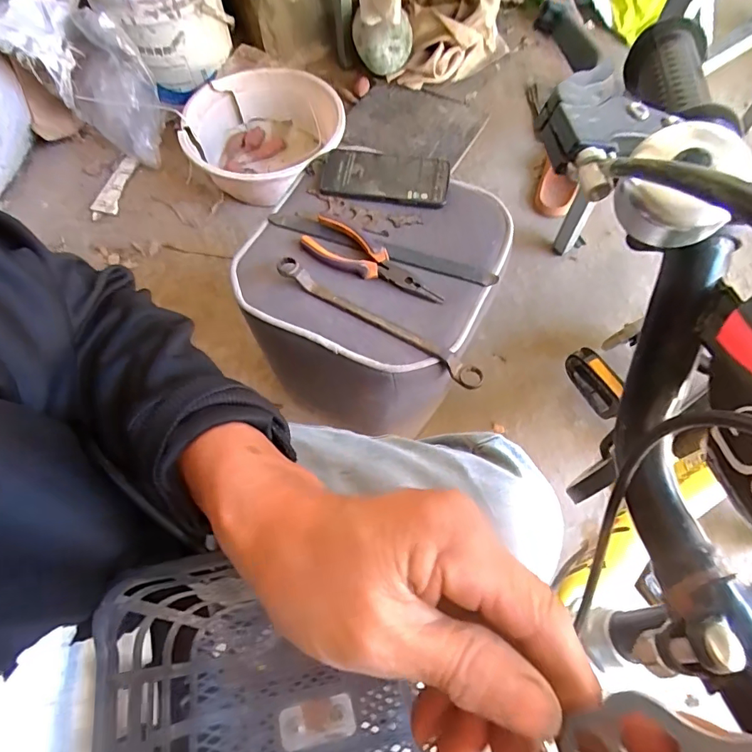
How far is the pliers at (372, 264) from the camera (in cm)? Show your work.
Edges: (304, 235), (442, 303)
Actual span parallel to the image plane ~ 18.1 cm
Apparent span = sqrt((442 - 304)**2 + (303 - 235)**2) = 154 px
Focal length ~ 470 px
Depth = focal length * actual span / apparent span = 470 * 18.1 / 154 = 55.2 cm
